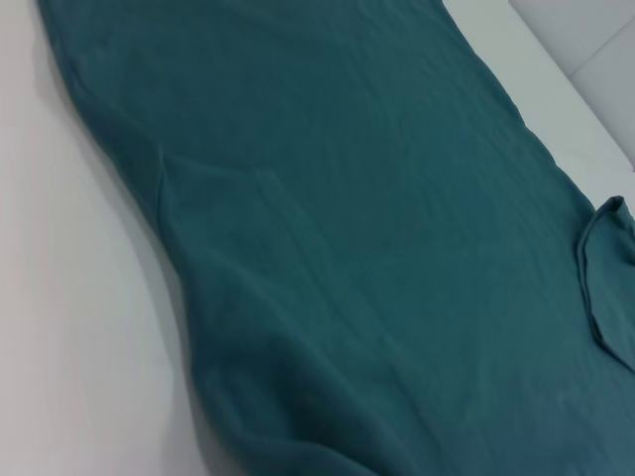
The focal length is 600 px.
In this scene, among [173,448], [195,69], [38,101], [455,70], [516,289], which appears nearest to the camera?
[173,448]

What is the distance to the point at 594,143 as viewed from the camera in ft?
2.70

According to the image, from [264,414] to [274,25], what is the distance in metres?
0.32

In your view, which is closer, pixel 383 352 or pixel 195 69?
pixel 383 352

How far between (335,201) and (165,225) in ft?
0.42

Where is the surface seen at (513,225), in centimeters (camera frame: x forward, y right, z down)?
(49.4, 16.4, -1.4)

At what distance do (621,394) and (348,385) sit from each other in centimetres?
27.0

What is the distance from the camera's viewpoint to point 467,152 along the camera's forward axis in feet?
1.75

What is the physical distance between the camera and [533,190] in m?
0.56

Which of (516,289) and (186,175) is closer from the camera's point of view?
(186,175)

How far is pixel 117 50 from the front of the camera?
32.6 centimetres

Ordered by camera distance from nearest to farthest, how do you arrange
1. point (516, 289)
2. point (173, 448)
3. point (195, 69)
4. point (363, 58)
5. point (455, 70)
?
1. point (173, 448)
2. point (195, 69)
3. point (516, 289)
4. point (363, 58)
5. point (455, 70)

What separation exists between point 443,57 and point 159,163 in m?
0.45

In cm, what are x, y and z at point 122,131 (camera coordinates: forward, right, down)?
(29.1, -9.0, -5.3)

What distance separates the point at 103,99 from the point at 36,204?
0.07 meters

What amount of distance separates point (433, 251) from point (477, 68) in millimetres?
366

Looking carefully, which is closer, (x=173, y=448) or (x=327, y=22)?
(x=173, y=448)

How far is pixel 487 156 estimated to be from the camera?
1.815 ft

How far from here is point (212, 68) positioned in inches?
14.71

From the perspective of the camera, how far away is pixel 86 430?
0.672ft

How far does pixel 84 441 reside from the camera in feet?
0.66

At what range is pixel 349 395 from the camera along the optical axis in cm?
25.3

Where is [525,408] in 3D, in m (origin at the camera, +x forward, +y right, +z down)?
(0.350, 0.123, 0.095)
